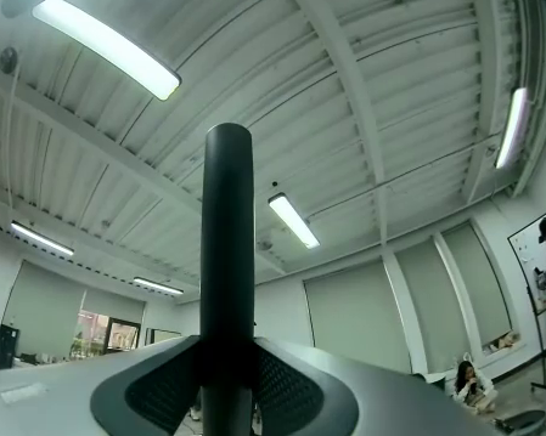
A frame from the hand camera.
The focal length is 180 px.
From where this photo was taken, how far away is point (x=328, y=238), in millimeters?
About 3428 mm from the camera.

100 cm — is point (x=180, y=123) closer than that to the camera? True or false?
False

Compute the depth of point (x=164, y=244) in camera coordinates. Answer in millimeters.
That's 2916 mm.

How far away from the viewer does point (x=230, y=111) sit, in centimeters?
I'd say 157.2 cm.

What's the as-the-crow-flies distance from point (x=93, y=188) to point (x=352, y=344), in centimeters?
Approximately 497.3 cm.

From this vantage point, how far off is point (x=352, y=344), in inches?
I'd say 115.8 in.

